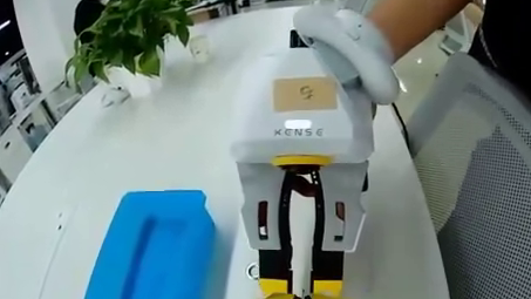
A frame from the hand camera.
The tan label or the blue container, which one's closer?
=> the tan label
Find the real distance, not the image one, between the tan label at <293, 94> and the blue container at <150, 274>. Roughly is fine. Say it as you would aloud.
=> twenty-six centimetres
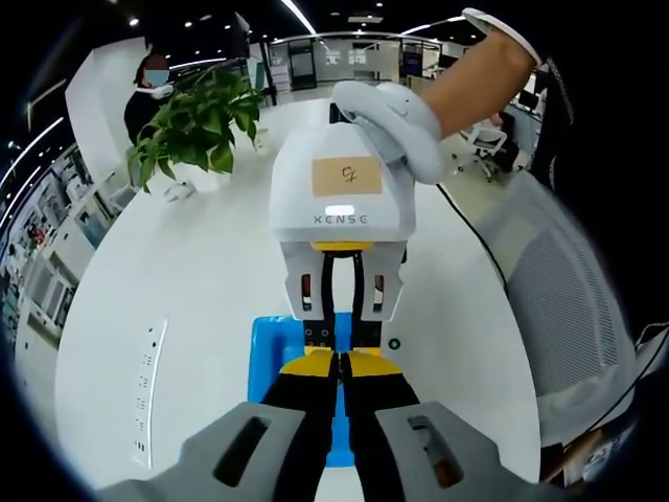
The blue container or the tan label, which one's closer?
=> the tan label
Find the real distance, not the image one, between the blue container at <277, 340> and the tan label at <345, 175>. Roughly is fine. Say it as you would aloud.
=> twenty-five centimetres
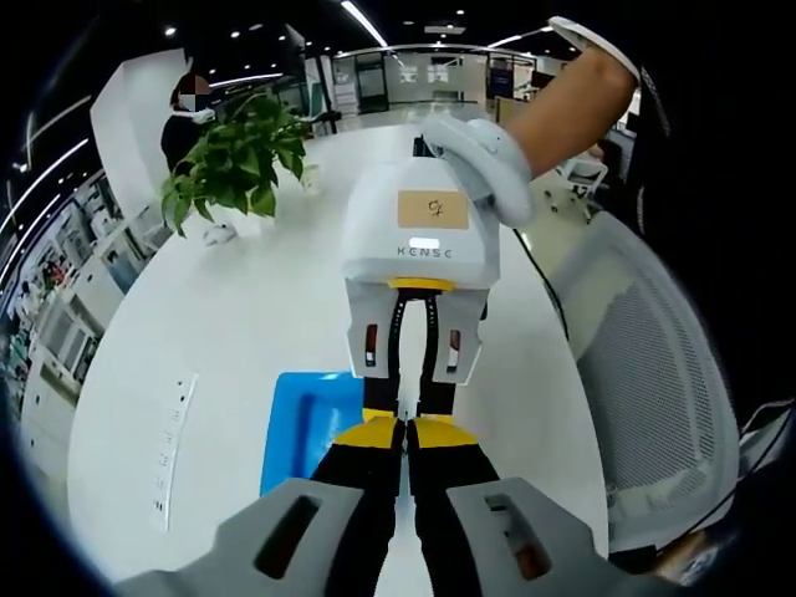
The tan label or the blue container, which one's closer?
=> the tan label
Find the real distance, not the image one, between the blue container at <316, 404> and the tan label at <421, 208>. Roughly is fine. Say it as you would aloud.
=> twenty-eight centimetres
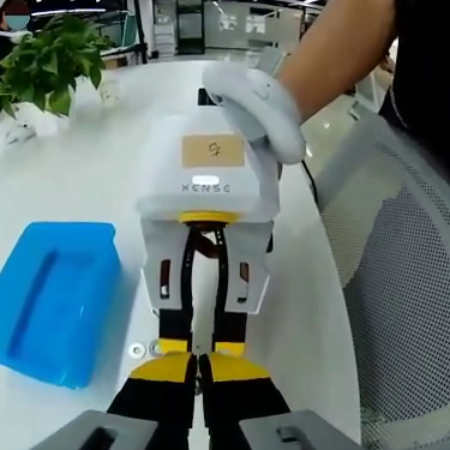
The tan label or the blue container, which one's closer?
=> the tan label
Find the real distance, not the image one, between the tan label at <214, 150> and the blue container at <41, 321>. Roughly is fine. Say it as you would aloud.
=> twenty-five centimetres
